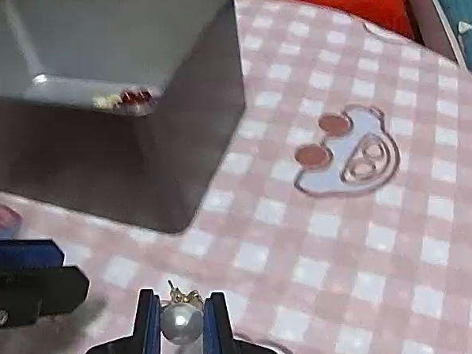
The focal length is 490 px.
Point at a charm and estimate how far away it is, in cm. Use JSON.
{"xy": [181, 314], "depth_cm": 12.5}
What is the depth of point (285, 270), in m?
0.185
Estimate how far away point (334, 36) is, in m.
0.286
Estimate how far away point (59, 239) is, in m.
0.215
